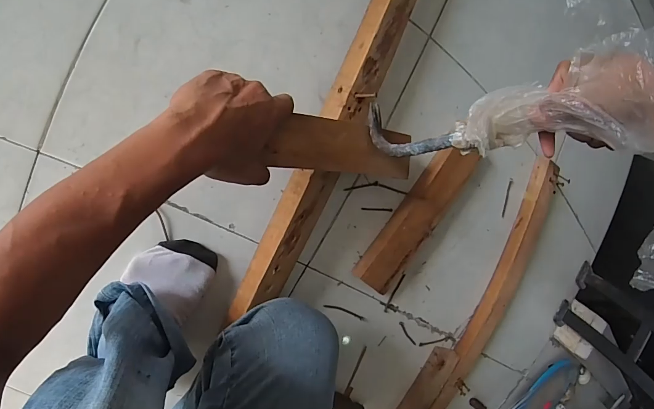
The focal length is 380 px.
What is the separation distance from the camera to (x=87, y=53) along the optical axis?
362 mm

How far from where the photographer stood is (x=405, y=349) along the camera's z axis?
68.0cm

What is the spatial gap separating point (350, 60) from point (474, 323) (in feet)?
1.797

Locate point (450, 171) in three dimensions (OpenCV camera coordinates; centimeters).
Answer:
(19.2, -5.5, 56.4)

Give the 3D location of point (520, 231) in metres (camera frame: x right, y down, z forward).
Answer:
(0.381, 0.032, 0.672)

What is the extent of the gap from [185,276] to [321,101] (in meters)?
0.290

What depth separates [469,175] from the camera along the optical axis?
1.941 feet

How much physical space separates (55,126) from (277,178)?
0.296 m

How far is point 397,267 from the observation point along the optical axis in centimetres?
57.0

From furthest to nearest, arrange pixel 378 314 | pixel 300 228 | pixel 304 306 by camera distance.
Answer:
pixel 378 314, pixel 300 228, pixel 304 306

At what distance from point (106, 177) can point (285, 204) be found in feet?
0.864

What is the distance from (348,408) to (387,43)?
0.607 metres

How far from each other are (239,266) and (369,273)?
7.52 inches

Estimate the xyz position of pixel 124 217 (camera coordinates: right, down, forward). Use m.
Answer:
(-0.136, 0.006, 0.232)

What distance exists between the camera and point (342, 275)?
58.0 cm

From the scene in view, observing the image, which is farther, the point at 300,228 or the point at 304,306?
the point at 300,228

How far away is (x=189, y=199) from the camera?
1.510 ft

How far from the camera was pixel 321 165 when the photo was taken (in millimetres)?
422

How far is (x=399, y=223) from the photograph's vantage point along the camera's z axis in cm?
55.9

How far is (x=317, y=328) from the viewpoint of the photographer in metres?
0.404

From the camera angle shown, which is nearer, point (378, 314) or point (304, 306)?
point (304, 306)

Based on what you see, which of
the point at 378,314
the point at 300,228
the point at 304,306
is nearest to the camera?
the point at 304,306
